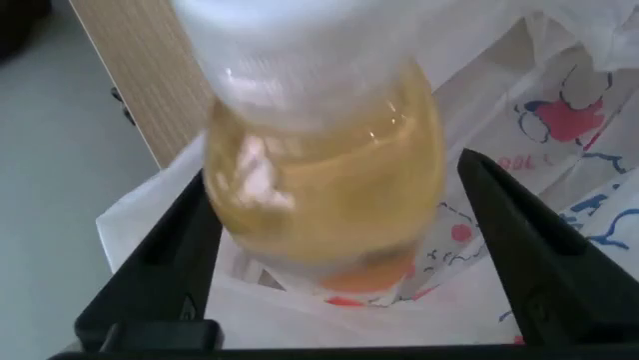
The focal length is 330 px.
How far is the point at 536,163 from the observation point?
0.710ft

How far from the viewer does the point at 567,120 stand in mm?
227

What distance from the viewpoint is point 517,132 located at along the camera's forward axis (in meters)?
0.229

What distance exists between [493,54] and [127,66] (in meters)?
0.298

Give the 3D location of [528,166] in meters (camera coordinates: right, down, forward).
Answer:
(0.140, -0.006, 0.217)

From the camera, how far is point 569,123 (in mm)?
226

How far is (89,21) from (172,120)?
0.488 ft

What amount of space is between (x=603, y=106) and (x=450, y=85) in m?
0.100

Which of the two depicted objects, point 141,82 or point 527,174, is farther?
point 141,82

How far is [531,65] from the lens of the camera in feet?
0.811

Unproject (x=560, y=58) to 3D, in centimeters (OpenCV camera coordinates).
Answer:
(18.1, -8.7, 24.2)

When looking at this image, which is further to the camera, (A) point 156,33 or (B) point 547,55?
(A) point 156,33

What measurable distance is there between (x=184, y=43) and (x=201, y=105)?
7.2 centimetres

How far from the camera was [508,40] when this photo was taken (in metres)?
0.253

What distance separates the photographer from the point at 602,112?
0.717 feet

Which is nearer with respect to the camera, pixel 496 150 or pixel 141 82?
pixel 496 150

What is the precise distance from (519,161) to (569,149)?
0.106 feet

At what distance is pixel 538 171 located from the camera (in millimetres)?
213

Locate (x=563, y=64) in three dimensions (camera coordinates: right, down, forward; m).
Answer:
(0.182, -0.083, 0.241)

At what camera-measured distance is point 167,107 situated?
256mm

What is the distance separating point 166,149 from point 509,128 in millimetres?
248
